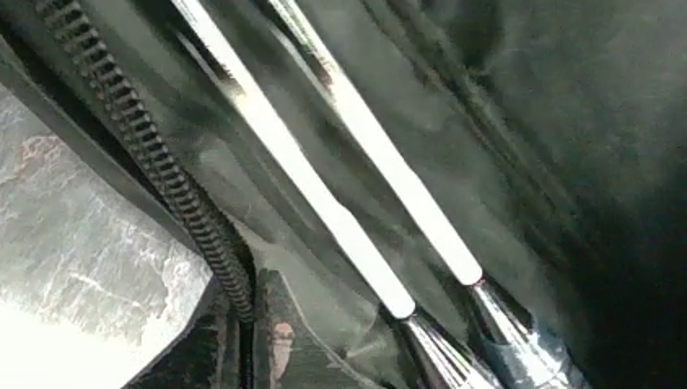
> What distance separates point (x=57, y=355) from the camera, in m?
0.208 meters.
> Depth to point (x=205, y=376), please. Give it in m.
0.088 meters.
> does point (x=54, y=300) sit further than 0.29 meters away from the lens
No.
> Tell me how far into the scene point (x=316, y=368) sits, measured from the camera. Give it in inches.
3.6 inches.
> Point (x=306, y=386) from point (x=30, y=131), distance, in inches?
5.9 inches.
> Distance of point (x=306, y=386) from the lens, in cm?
8.6 centimeters.
